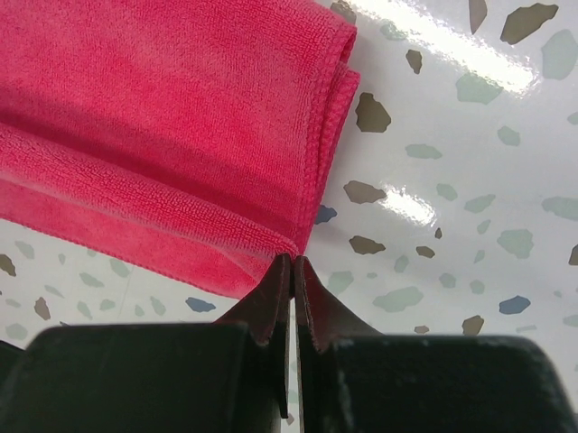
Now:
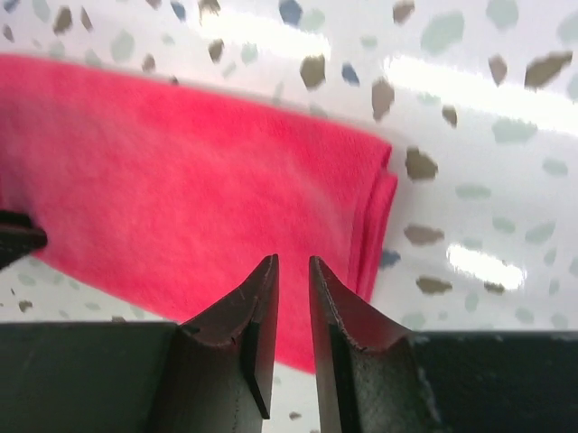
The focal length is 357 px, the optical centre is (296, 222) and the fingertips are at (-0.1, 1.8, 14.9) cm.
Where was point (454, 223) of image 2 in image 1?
[398, 184]
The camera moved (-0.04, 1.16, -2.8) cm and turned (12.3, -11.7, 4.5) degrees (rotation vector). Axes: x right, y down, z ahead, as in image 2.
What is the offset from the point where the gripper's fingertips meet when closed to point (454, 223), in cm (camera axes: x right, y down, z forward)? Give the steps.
In image 1: (398, 184)
Lens distortion: small
Corrected for the turn = (398, 184) rotated by (-12.3, 11.7, -4.5) degrees = (482, 250)
Parallax in x = 482 − 454 = 28 px
Pixels from centre = 482 − 296 = 186 px
Depth = (focal length × move right − pixels from centre × move ahead) ÷ parallax = (357 × (-0.04) − 186 × (-2.8)) ÷ 28 = (-14.28 − (-520.8)) ÷ 28 = 506.52 ÷ 28 = 18.1 cm
Right of the camera = (x − centre x) × depth ÷ focal length = (454 − 296) × 18.1 ÷ 357 = 8.0 cm
Down from the camera = (y − centre y) × depth ÷ focal length = (223 − 222) × 18.1 ÷ 357 = 0.1 cm
Offset = (right, down, depth) − fingertips = (8.0, 0.1, 18.1) − (-0.1, 1.8, 14.9) = (8.1, -1.7, 3.2) cm
Between the fingers? no
